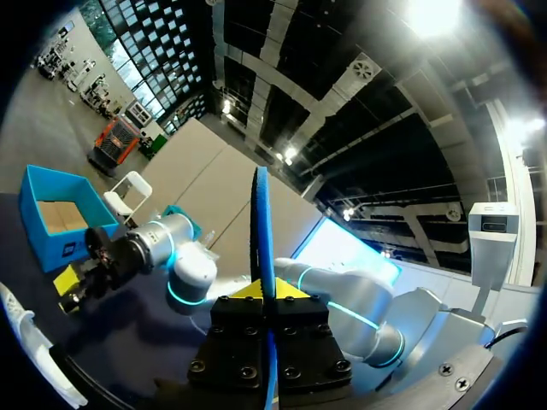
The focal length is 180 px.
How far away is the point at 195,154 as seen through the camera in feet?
7.13

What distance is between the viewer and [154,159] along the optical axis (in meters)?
2.04

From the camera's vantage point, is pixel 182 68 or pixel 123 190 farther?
pixel 182 68

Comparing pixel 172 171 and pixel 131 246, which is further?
pixel 172 171

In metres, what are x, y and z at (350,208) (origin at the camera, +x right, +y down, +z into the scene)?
(3.982, -0.023, 8.527)

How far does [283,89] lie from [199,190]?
559.5cm

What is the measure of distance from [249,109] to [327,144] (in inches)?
162.37

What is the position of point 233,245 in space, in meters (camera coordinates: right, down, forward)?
(-0.437, 0.416, 2.013)

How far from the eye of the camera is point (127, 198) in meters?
1.96

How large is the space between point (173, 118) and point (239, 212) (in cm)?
842.9

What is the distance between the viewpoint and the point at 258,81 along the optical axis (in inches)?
234.09

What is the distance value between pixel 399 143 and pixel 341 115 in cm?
220.3

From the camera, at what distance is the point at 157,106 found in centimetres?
617.8

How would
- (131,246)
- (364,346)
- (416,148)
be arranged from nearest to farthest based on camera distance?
(364,346) < (131,246) < (416,148)

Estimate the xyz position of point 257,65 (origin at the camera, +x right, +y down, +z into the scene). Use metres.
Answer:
(-0.530, -5.360, 5.140)

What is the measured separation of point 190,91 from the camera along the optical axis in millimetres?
7287

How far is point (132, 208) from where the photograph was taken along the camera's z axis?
193.7 centimetres

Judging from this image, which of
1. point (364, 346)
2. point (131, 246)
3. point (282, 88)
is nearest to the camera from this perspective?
point (364, 346)

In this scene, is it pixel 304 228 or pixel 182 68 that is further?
pixel 182 68

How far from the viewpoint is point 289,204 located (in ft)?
7.03

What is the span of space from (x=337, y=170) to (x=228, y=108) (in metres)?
6.43

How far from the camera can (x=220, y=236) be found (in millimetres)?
2012

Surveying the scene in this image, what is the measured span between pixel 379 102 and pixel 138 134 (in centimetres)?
614.1
